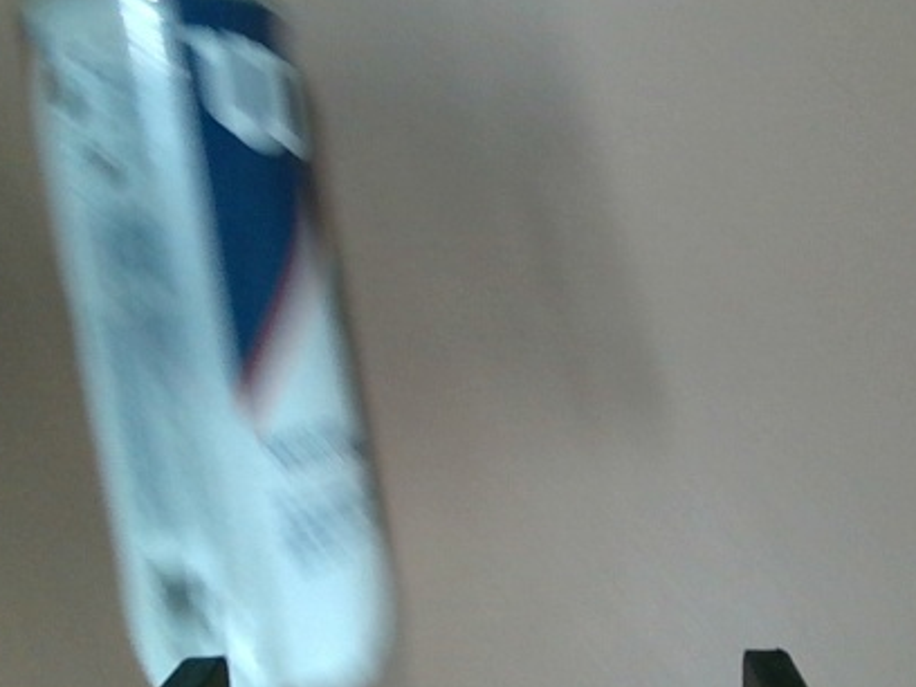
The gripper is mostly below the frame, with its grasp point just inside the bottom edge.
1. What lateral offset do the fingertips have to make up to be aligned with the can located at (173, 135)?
0.084 metres left, more or less.
